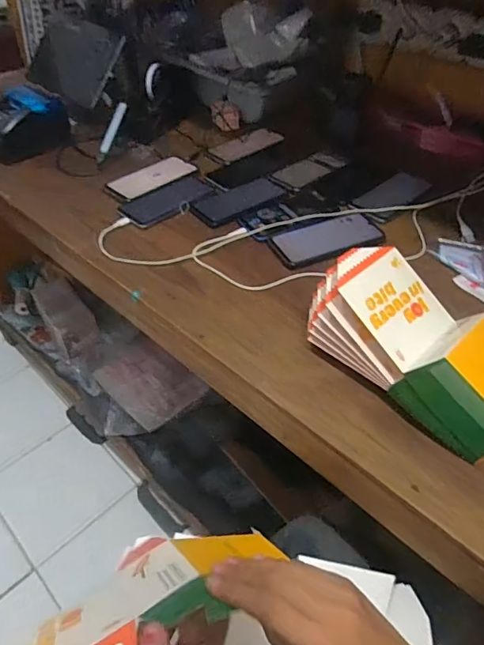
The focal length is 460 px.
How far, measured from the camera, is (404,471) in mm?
452

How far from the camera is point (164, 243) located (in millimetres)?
714

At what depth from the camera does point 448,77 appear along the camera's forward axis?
839 mm

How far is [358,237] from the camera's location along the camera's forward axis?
0.698 m

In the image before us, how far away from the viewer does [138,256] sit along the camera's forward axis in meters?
0.691

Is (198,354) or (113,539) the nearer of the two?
(198,354)

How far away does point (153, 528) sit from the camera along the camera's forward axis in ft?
3.924

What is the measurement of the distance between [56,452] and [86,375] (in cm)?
32.7

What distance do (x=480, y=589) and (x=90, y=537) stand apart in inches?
39.75

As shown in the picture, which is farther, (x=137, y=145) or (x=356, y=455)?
(x=137, y=145)

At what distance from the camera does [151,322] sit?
629mm

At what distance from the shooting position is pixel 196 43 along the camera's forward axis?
41.32 inches

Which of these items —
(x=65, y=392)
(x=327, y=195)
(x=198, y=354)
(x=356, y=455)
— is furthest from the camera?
(x=65, y=392)

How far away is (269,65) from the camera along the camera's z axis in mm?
985

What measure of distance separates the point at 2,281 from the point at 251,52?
0.997 m

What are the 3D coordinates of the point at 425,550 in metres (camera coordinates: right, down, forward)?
(0.177, 0.220, 0.444)

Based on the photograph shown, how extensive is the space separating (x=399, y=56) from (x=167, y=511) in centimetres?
115.4

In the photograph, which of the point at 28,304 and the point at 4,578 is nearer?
the point at 4,578

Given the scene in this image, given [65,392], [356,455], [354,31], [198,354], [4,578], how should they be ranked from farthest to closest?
[65,392]
[4,578]
[354,31]
[198,354]
[356,455]

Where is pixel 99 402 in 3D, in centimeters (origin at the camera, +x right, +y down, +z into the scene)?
(-38.5, 21.6, 124.4)

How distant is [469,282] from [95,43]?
95.1cm

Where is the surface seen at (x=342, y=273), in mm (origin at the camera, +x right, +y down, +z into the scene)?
(107, -53, 492)

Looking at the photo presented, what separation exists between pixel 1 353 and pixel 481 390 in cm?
165.0
